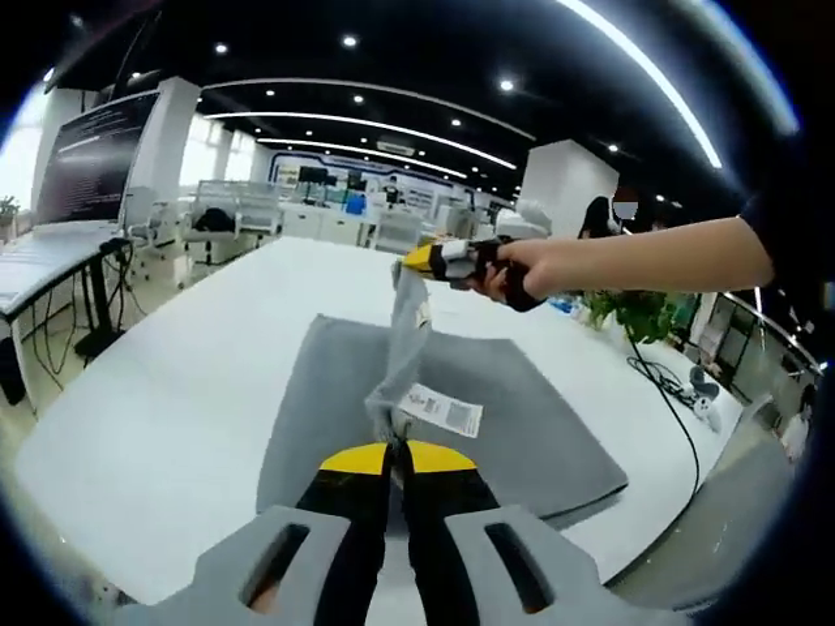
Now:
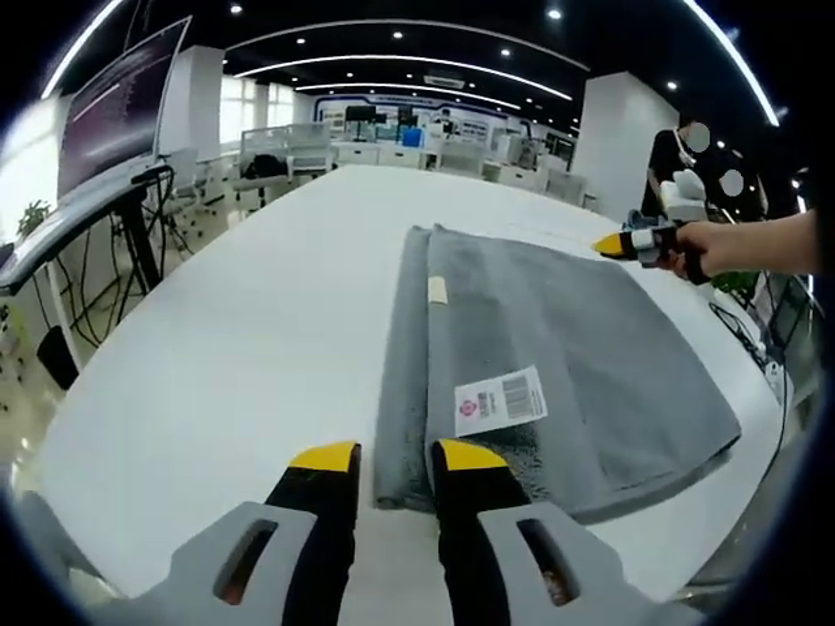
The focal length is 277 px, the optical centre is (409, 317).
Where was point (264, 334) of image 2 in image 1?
[194, 401]
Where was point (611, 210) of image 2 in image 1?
hidden
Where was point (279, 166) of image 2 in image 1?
[228, 222]
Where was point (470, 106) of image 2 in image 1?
[417, 173]
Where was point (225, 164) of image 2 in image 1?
[179, 210]
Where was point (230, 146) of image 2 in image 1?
[187, 191]
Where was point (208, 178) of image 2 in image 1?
[162, 221]
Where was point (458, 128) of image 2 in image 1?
[403, 195]
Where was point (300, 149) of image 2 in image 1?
[250, 207]
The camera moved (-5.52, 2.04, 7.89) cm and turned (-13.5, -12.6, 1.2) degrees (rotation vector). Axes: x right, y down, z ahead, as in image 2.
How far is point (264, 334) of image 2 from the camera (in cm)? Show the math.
Same point in image 1: (194, 401)
Lens distortion: too large to triangulate
Depth by eye ≈ 17.9 cm
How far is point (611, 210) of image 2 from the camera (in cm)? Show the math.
Same point in image 1: hidden, so can't triangulate
Depth by eye ≈ 232.9 cm
